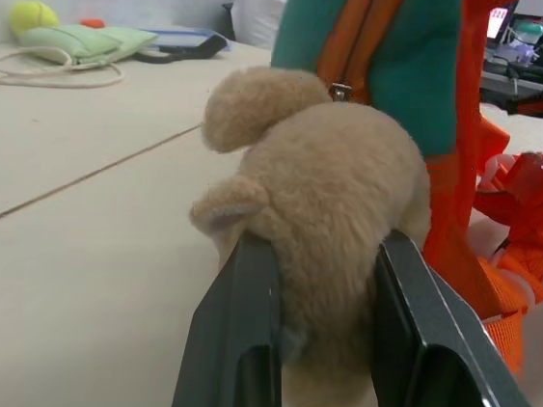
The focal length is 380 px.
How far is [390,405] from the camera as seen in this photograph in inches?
2.62

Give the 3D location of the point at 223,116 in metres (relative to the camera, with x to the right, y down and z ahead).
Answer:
(-0.014, -0.024, 0.106)

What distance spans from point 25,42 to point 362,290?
635mm

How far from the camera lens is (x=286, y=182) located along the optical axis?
7.8cm

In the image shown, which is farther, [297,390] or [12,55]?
[12,55]

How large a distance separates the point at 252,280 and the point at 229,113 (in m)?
0.057

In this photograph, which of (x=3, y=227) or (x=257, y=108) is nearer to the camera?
(x=257, y=108)

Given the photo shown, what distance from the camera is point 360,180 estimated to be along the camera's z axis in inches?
2.99

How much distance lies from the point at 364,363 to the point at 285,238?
0.095 ft

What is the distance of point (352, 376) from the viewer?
0.074 metres

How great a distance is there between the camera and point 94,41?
517 mm

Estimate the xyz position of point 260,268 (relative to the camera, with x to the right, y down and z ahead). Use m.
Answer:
(-0.002, 0.011, 0.066)

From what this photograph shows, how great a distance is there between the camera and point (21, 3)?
0.571m

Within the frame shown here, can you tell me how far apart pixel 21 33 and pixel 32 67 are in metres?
0.148

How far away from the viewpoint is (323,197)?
0.244 feet

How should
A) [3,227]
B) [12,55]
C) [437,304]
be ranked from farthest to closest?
[12,55]
[3,227]
[437,304]

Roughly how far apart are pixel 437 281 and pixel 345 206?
0.021 meters

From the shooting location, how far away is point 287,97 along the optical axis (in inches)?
4.10

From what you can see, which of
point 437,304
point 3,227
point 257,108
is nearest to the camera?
point 437,304

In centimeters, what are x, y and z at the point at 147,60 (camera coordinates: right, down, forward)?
(-19.7, -22.8, 59.8)

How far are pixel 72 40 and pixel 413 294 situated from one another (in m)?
0.578

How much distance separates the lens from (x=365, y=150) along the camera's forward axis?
0.080m

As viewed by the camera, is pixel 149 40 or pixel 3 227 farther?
pixel 149 40
